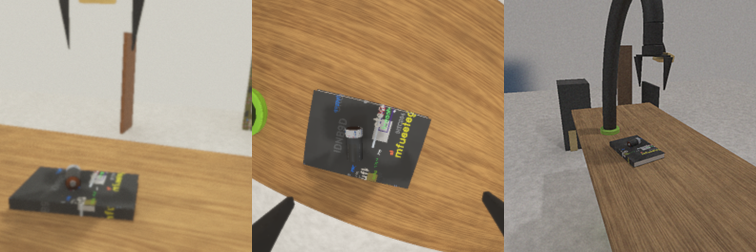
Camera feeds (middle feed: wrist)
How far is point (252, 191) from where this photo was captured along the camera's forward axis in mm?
1078

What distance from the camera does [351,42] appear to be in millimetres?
306

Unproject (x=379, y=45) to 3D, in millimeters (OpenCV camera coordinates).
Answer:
(1, -129, 306)

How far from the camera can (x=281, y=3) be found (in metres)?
0.29

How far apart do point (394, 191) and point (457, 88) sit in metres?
0.22

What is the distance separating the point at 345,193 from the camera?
1.216 feet

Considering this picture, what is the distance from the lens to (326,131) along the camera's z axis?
0.32 m

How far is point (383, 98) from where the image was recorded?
327 millimetres

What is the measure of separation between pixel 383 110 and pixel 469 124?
15.7 cm

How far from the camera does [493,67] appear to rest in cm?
30.8

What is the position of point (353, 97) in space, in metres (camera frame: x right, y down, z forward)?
(-0.039, -0.047, 0.327)

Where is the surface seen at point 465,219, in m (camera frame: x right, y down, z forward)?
(0.194, 0.205, 0.385)

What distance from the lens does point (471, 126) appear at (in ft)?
1.10

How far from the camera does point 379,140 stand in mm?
324

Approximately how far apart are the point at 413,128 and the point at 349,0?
0.779 ft
